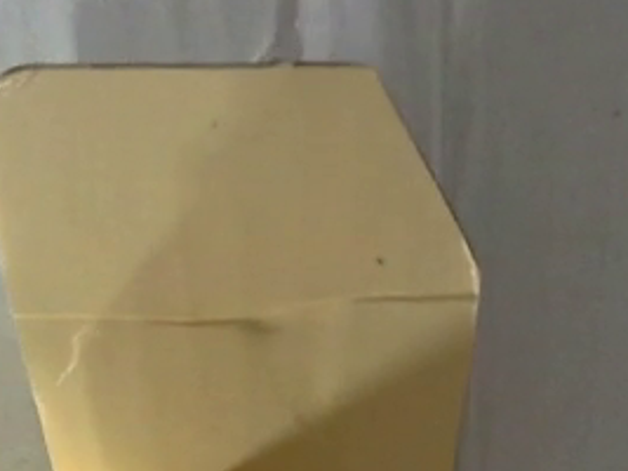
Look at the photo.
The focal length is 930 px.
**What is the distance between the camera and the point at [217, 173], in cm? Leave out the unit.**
7.7

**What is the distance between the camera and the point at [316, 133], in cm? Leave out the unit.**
7.7

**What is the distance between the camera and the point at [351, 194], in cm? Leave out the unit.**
7.8

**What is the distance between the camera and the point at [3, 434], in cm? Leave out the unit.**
9.4

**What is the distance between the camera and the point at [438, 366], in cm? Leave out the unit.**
8.4

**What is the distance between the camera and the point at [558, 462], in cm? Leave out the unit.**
9.1

